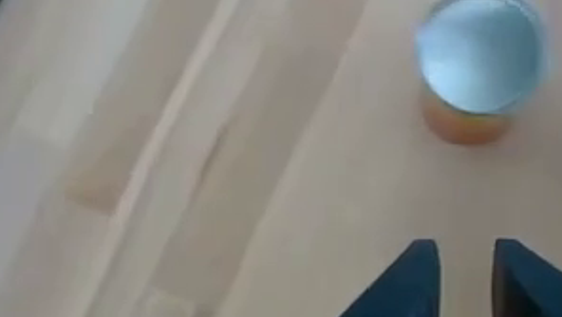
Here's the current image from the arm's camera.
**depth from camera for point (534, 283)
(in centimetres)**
~8.0 centimetres.

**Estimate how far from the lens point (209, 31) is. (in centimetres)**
~44.3 centimetres.

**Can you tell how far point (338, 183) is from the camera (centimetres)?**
~40.7 centimetres.

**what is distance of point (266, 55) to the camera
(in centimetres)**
~43.1 centimetres.

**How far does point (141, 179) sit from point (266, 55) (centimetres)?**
~11.8 centimetres.

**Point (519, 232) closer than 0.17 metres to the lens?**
No.

